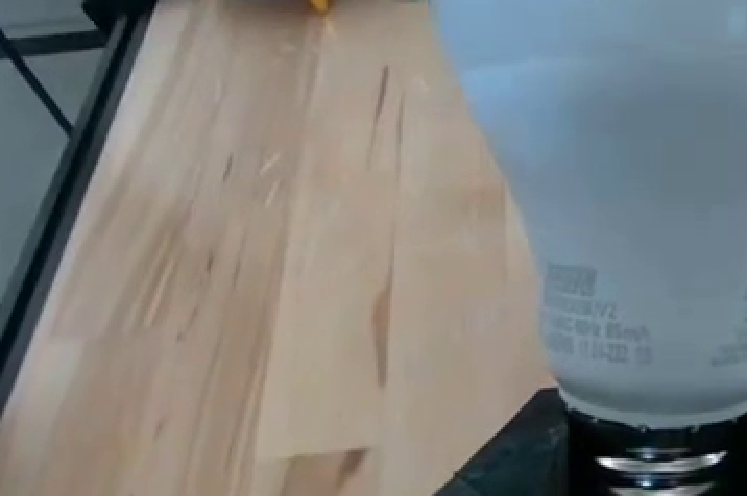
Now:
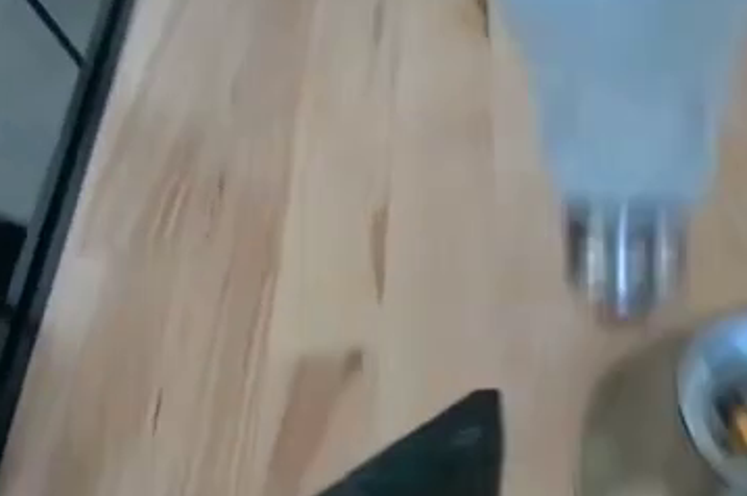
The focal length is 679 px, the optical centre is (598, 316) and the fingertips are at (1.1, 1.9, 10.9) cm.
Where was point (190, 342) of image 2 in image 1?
[169, 438]
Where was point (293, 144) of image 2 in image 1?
[289, 217]
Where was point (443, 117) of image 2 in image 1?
[452, 191]
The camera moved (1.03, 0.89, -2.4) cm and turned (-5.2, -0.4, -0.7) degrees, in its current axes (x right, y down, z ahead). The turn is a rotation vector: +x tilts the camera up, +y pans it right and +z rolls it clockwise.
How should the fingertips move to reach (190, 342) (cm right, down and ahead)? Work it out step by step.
Match in image 1: (169, 438)
Lens distortion: small
With the camera's turn undone = (169, 438) rotated by (5.2, 0.4, 0.7) degrees = (179, 370)
Shift in y = 370 - 342 = 28 px
Pixels from centre = 370 - 316 = 54 px
Depth = (focal length · move down - pixels from centre · move ahead) / shift = (679 · 0.89 - 54 · (-2.4)) / 28 = (604.31 - (-129.6)) / 28 = 733.91 / 28 = 26.2 cm
Right of the camera ≈ -15.9 cm
Down from the camera ≈ 1.0 cm
From the fingertips = (right, down, depth) - fingertips = (-15.9, 1.0, 26.2) - (1.1, 1.9, 10.9) = (-17.0, -0.9, 15.3) cm
Would the fingertips close on that exact spot? no
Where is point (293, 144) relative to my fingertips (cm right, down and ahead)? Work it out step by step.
Match in image 1: (289, 217)
Lens distortion: small
With the camera's turn undone = (289, 217) rotated by (5.2, 0.4, 0.7) degrees = (291, 150)
Shift in y = 150 - 144 = 6 px, too small to triangulate
Depth by eye ≈ 29.9 cm
Right of the camera = (x - centre x) · depth / focal length = (293 - 598) · 29.9 / 679 = -13.4 cm
Down from the camera = (y - centre y) · depth / focal length = (144 - 316) · 29.9 / 679 = -7.6 cm
From the fingertips = (right, down, depth) - fingertips = (-13.4, -7.6, 29.9) - (1.1, 1.9, 10.9) = (-14.5, -9.5, 19.0) cm
Would the fingertips close on that exact spot? no
